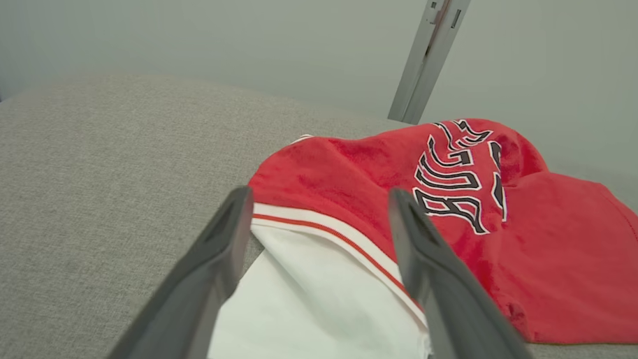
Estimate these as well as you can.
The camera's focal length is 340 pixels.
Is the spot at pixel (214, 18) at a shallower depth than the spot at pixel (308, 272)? No
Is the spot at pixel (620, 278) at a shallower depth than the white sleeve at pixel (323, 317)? No
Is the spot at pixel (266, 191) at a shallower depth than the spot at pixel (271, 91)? Yes
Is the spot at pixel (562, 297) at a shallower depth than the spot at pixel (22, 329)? No
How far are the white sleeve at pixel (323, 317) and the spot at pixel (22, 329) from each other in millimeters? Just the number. 157
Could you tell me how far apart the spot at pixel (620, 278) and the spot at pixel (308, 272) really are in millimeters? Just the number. 265
